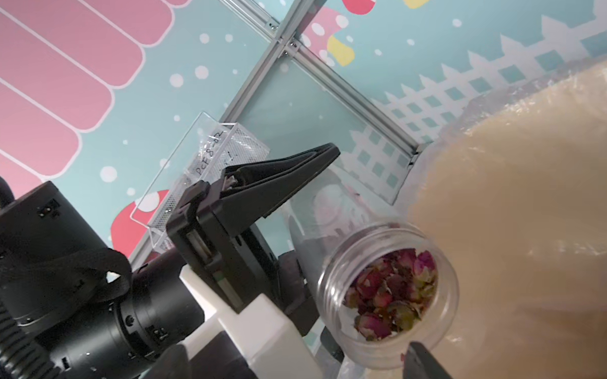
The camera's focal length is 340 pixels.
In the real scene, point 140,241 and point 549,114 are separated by 71.8cm, point to point.
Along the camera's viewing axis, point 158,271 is 20.8cm out.
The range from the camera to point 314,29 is 72.5cm.
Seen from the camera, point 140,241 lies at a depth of 71.1cm.
